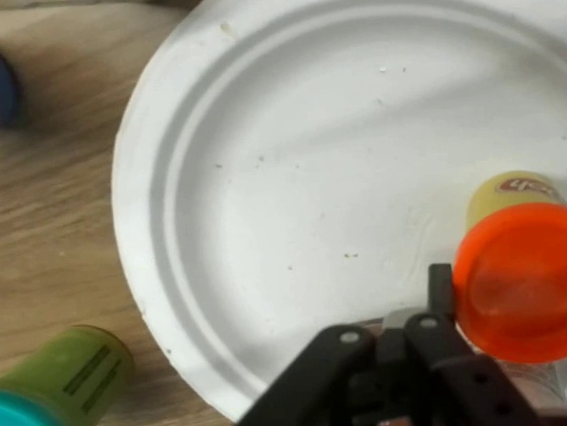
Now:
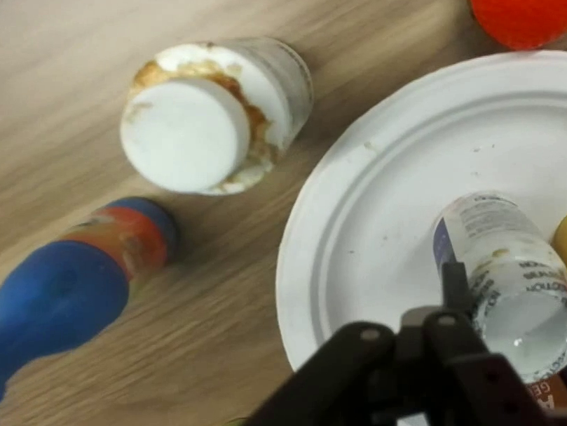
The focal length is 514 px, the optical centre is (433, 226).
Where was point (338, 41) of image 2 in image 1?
out of view
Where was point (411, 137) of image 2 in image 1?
[284, 27]
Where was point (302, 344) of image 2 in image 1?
[141, 258]
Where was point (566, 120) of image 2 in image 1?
[501, 54]
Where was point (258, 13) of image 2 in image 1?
out of view
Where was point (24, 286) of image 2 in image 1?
out of view
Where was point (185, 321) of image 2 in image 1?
[27, 200]
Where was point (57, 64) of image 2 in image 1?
out of view
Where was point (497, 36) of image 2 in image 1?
out of view
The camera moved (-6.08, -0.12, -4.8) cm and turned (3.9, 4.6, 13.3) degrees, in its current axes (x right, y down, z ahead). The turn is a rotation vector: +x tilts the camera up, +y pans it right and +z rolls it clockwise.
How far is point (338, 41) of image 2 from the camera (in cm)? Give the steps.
In image 1: out of view, so can't triangulate
Depth by eye ≈ 20.7 cm
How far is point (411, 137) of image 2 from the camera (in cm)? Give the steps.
In image 1: (284, 27)
Lens distortion: small
With the camera's turn undone = (284, 27) rotated by (-3.9, -4.6, -13.3) degrees = (204, 105)
Parallax in x = 204 - 411 = -207 px
Pixels from centre = 204 - 433 = -229 px
Depth = (focal length · move right - pixels from centre · move ahead) / parallax = (514 · (-6.08) - (-229) · (-4.8)) / (-207) = (-3125.12 - 1099.2) / (-207) = -4224.32 / (-207) = 20.4 cm
